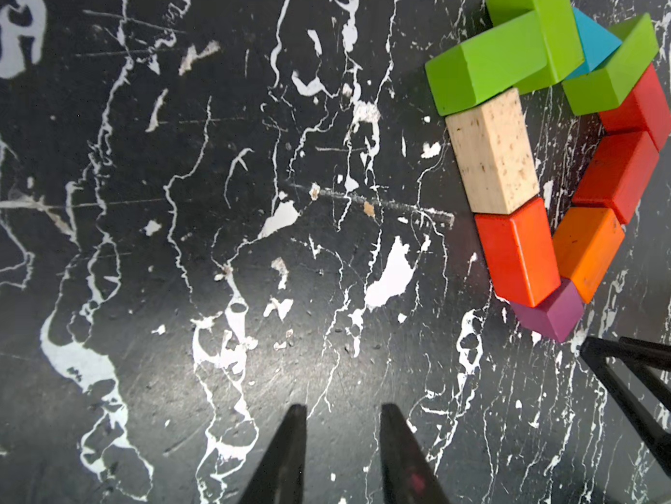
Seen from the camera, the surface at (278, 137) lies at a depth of 155 mm.
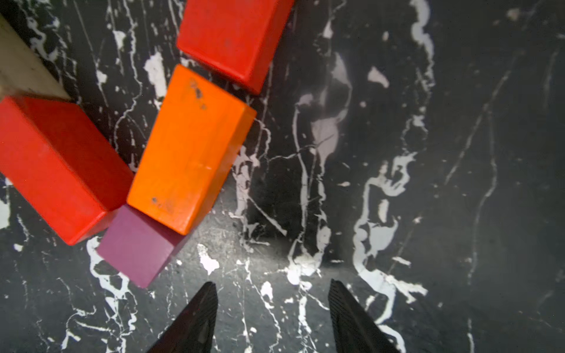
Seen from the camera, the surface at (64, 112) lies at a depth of 98 mm.
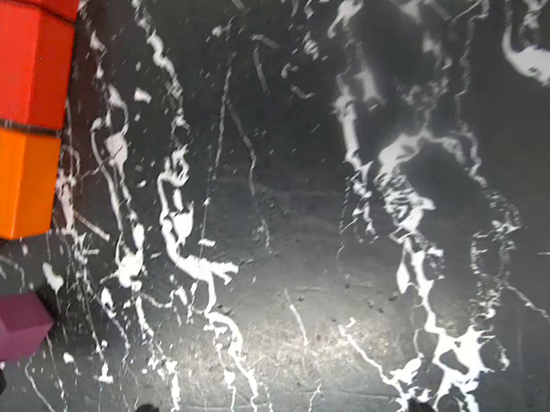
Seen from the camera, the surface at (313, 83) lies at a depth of 211 mm.
